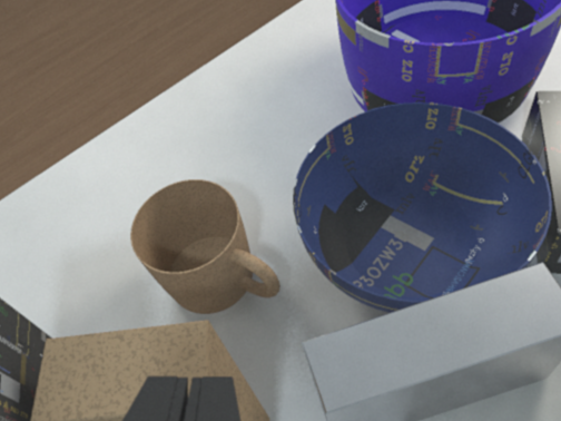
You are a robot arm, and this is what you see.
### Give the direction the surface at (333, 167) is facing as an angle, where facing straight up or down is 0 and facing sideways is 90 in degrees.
approx. 66°

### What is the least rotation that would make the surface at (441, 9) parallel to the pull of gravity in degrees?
approx. 12°

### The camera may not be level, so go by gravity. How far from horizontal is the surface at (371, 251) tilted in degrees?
approx. 0°

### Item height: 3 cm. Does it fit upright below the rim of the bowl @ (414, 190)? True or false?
true

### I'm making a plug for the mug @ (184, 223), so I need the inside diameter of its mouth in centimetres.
approx. 8 cm

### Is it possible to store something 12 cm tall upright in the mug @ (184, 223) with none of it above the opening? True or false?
false

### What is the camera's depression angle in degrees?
approx. 54°

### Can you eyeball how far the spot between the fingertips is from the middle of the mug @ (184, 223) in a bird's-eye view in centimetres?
approx. 18 cm

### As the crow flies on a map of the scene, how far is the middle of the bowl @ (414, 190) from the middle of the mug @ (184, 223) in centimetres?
approx. 16 cm

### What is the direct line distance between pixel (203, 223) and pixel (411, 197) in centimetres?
approx. 17 cm

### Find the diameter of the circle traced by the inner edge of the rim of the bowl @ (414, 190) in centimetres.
approx. 16 cm

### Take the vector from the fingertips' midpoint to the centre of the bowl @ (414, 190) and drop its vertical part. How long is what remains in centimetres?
approx. 20 cm

